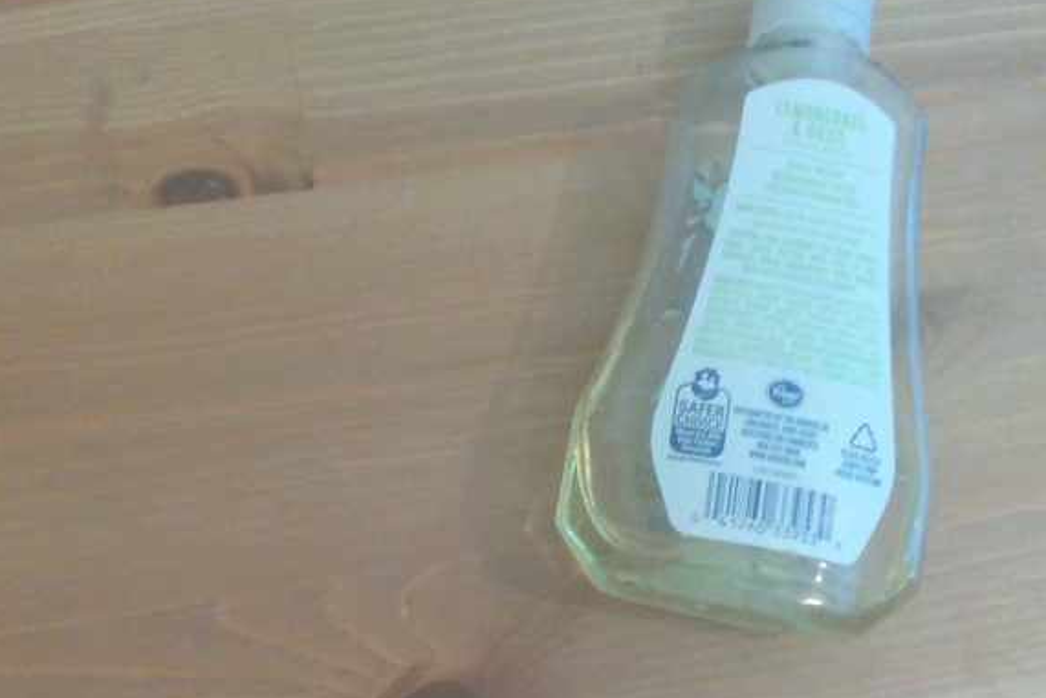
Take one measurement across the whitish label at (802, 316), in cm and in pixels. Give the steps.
True size ≈ 4.0 cm
Edge pixels: (696, 296), (889, 333)
Apparent size = √((889 − 696)² + (333 − 296)²) = 197 px
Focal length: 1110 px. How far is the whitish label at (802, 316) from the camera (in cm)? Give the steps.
Distance = focal length × true size ÷ apparent size = 1110 × 4.0 ÷ 197 = 22.5 cm
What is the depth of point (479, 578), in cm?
24.8
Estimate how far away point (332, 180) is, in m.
0.268
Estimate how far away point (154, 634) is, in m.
0.241
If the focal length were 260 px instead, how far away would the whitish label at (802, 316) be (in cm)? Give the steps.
Distance = focal length × true size ÷ apparent size = 260 × 4.0 ÷ 197 = 5.3 cm
